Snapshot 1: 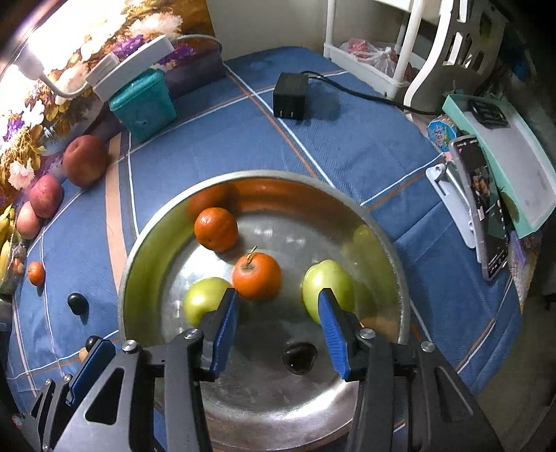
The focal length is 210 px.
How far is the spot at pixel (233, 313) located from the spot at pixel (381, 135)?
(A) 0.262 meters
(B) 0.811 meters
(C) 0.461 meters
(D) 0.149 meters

A

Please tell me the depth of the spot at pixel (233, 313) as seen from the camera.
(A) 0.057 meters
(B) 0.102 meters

B

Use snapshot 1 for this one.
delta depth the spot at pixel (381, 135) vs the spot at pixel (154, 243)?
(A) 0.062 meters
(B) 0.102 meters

A

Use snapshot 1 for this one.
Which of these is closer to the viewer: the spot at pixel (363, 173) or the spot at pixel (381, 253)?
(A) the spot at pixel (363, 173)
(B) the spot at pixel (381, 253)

B

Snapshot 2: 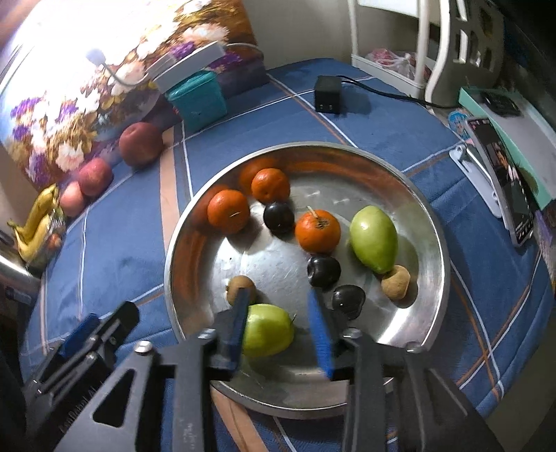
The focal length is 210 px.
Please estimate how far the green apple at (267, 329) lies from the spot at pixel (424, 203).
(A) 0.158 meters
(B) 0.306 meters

A

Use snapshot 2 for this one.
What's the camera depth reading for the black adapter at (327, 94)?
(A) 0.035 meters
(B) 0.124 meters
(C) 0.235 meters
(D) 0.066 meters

C

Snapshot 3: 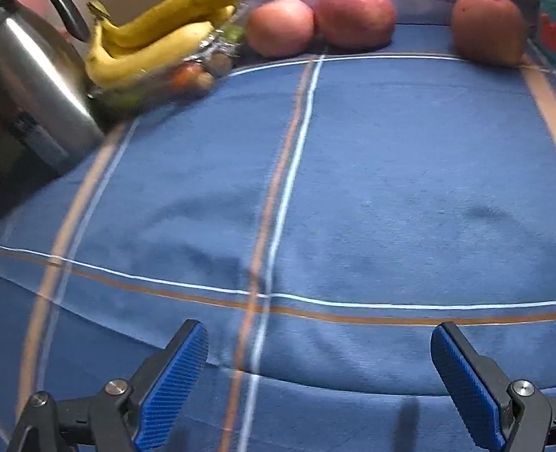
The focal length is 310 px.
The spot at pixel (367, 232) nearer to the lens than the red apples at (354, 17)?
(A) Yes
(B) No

A

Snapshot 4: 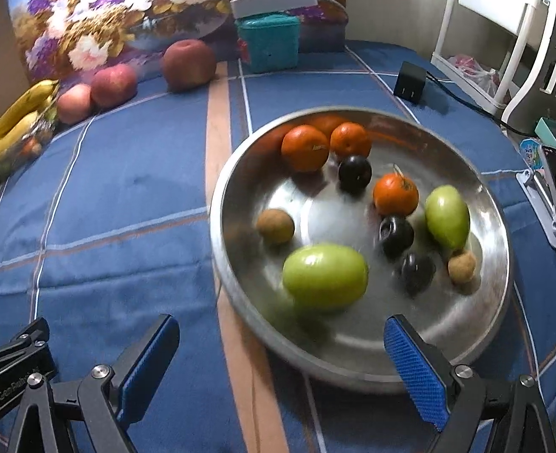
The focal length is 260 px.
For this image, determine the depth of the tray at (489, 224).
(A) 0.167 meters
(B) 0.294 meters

A

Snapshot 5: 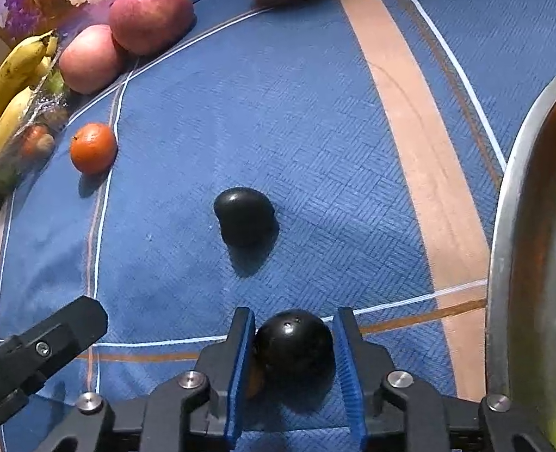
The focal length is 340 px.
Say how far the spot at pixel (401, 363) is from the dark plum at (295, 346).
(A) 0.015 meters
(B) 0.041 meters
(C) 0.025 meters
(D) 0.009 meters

B

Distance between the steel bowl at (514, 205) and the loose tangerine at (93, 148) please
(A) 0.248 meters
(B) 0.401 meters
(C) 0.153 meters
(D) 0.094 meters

A

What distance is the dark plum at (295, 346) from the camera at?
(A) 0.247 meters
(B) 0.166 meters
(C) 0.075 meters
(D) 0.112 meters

D

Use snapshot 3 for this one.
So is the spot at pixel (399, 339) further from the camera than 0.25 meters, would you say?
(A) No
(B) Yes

A

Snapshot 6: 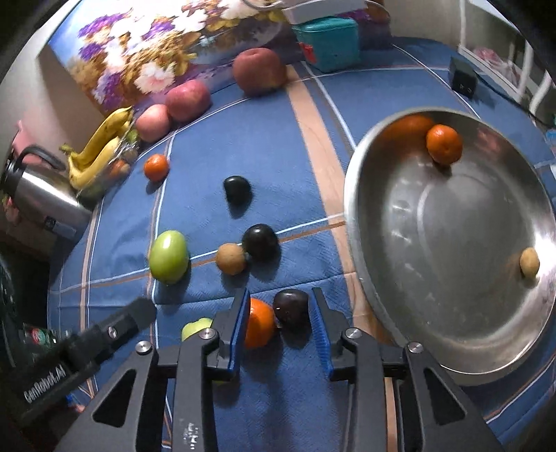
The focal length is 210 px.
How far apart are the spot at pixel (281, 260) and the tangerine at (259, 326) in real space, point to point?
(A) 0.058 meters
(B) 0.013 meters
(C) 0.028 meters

A

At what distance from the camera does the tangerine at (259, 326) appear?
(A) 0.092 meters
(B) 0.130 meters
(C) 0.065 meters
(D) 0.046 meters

B

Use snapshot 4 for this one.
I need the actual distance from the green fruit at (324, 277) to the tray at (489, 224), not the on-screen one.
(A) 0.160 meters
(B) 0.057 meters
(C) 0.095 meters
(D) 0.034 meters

A

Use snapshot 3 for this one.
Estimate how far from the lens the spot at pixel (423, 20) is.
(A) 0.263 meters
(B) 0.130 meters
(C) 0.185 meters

A

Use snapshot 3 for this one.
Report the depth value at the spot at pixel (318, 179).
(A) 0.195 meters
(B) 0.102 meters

A

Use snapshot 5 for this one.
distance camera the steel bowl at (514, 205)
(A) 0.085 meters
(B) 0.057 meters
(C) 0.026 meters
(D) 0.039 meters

A

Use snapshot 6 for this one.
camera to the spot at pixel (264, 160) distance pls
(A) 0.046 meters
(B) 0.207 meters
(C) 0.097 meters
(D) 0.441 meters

B

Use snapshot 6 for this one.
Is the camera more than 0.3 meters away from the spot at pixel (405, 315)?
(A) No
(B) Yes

A

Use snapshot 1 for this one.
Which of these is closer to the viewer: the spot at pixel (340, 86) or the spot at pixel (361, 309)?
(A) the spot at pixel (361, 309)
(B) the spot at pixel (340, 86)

A

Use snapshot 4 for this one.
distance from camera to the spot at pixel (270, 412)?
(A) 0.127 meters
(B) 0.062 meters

A

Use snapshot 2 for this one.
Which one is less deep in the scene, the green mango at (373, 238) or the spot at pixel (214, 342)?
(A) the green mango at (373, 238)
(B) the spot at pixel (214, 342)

B

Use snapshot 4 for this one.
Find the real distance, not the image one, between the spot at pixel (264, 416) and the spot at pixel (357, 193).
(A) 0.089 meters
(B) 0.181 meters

B

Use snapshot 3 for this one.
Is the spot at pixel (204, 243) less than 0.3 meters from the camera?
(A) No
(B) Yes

B

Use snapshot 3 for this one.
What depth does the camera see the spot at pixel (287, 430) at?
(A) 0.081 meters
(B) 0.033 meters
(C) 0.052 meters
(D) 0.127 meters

D

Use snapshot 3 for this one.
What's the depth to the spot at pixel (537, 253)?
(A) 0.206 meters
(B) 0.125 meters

B

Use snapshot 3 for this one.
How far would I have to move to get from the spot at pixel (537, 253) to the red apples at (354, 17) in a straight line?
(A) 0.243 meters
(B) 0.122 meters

A

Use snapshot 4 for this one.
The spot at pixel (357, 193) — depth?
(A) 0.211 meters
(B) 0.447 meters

A

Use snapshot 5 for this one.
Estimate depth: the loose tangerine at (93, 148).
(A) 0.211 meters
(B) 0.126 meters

A

